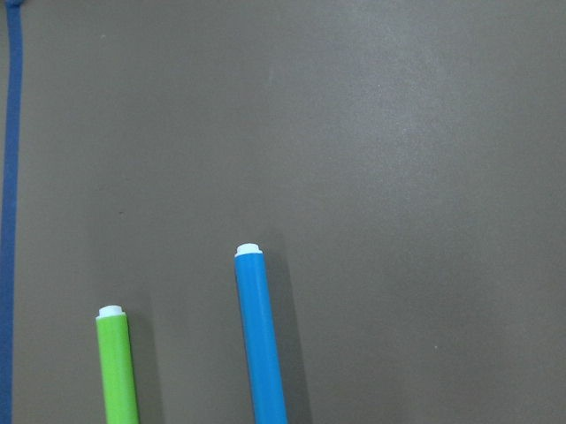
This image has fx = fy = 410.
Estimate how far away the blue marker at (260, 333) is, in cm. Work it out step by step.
Physical size ≈ 1.5 cm
Edges: (244, 336), (273, 332)
Apparent size = √((273 - 244)² + (336 - 332)²) = 29 px
Distance = focal length · physical size / apparent size = 410 · 1.5 / 29 = 21.2 cm
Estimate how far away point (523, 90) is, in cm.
23.2
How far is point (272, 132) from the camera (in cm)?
24.8
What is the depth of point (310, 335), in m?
0.216
